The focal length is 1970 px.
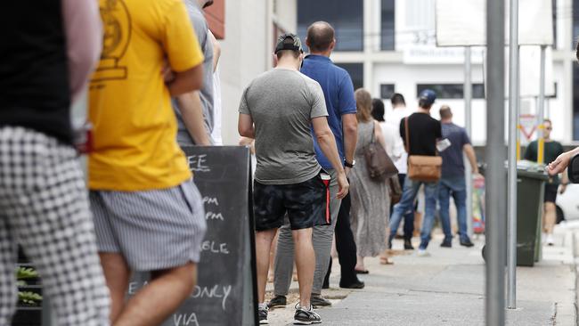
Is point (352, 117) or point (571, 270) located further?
point (571, 270)

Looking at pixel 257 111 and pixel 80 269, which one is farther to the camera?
pixel 257 111

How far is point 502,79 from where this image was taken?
235 inches

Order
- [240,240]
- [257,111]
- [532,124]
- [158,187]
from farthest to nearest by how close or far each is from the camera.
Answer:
1. [532,124]
2. [257,111]
3. [240,240]
4. [158,187]

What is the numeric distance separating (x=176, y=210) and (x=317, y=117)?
5329mm

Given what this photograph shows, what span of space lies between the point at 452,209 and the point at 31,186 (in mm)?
33960

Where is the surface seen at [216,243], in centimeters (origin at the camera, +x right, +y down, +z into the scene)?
(-33, 37, 896)

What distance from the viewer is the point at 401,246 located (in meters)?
26.5

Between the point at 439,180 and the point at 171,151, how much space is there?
18.1 metres

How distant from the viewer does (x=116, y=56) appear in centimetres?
686

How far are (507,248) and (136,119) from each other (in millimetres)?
7375

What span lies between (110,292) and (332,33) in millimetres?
7289

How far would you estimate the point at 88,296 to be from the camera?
17.7ft

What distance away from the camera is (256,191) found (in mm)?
12088

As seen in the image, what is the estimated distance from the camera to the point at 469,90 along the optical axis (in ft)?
105

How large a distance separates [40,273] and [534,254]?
15786 millimetres

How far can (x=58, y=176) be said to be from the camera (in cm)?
521

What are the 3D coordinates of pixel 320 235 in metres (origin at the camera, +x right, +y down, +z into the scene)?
(0.21, 0.49, 13.27)

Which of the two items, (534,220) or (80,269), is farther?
(534,220)

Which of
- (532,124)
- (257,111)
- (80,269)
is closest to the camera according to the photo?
(80,269)

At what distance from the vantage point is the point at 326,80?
13.8 meters

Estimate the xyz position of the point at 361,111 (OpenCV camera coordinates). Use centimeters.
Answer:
(65, -46, 1781)

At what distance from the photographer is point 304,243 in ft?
39.4
